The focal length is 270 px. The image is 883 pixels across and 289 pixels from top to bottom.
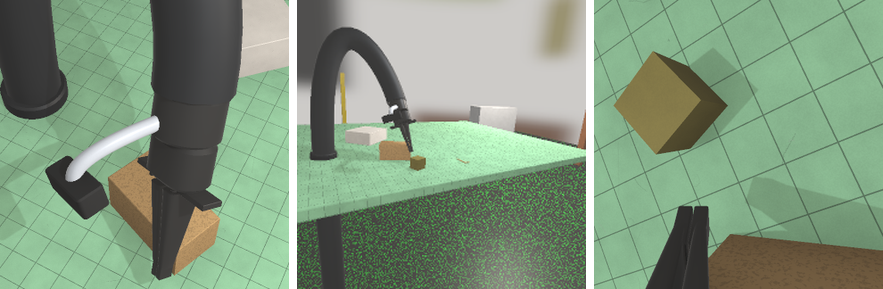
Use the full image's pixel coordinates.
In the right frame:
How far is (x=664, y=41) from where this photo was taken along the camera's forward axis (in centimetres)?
17.8

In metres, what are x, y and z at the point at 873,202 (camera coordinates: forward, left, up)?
(0.146, -0.070, -0.030)

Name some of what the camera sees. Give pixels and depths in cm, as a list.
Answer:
- block [669,104]: 13.6 cm

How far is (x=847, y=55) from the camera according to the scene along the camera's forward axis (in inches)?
5.68

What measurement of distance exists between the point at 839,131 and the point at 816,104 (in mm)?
19

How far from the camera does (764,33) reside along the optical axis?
0.515ft

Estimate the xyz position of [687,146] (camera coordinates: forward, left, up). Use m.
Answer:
(0.168, 0.032, -0.001)

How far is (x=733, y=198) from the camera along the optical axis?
170 millimetres

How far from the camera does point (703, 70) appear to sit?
17.0cm

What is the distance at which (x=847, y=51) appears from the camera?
14.4 centimetres

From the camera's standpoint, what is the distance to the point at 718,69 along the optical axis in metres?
0.167

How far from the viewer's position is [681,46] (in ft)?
0.571
